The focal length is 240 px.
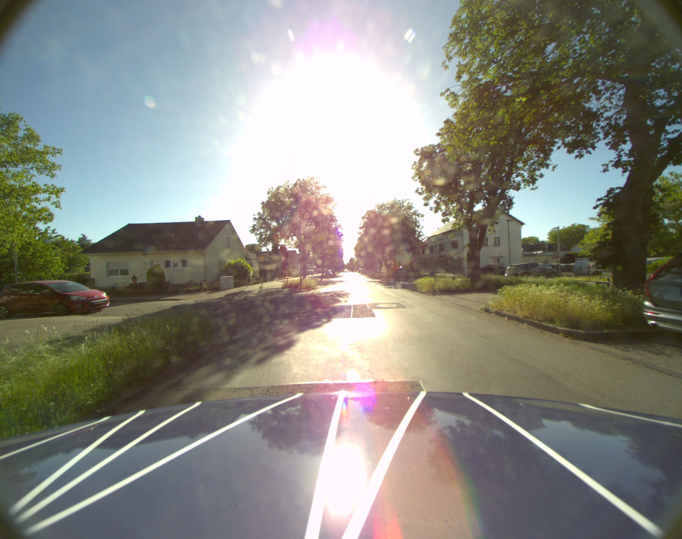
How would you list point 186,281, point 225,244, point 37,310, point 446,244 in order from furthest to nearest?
point 446,244 > point 225,244 > point 186,281 > point 37,310

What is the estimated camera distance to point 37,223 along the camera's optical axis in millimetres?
11409

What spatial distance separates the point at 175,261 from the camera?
2186cm

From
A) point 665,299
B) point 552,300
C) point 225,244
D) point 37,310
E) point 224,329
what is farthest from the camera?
point 225,244

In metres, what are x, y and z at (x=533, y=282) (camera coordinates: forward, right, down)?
(12.85, 10.25, 0.57)

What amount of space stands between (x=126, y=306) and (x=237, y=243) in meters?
16.0

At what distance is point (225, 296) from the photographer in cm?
1669

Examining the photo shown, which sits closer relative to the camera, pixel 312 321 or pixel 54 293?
pixel 312 321

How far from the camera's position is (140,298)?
53.4 ft

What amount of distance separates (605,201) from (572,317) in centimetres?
335

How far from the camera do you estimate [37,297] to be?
1007 centimetres

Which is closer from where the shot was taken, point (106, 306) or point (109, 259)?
point (106, 306)

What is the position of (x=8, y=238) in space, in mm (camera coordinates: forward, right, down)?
(10000, -13962, -1408)

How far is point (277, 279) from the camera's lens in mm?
33941

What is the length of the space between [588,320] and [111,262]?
31174 mm

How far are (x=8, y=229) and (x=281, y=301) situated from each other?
10.8m

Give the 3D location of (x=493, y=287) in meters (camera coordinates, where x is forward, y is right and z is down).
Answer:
(13.37, 8.44, 0.84)

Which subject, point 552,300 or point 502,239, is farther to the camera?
point 502,239

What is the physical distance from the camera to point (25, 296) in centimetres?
1001

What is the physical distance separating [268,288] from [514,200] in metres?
18.0

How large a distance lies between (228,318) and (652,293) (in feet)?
35.4

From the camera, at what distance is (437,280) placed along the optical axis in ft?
47.9

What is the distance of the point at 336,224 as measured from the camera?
23414 millimetres
